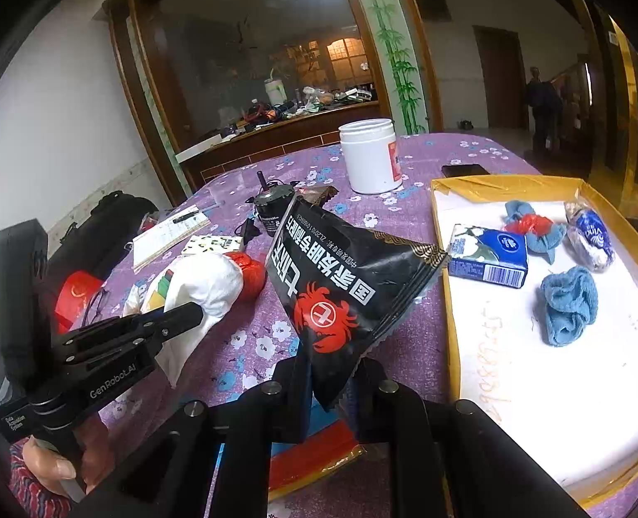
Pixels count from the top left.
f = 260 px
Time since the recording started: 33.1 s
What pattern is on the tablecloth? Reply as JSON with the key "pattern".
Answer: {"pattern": "floral"}
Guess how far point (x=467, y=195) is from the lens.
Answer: The camera is separated from point (x=467, y=195) by 26.1 centimetres.
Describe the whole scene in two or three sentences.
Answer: A hand-held black gripper is holding a shiny snack packet over a table covered with a purple floral cloth. Around it are a white tub, some cloths, a small blue box and a shallow white tray with yellow edges. Behind the table are a wood-framed opening with a cluttered ledge and a doorway with a person standing in the distance.
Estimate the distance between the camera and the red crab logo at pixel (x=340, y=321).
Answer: The red crab logo at pixel (x=340, y=321) sits 8.8 centimetres from the camera.
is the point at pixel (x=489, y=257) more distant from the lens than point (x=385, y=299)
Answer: yes
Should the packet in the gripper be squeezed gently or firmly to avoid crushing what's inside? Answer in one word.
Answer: Gently
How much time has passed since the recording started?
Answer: 33.1 seconds have passed since the recording started.
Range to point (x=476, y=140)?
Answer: The z-distance from the camera to point (x=476, y=140) is 50.6 centimetres.
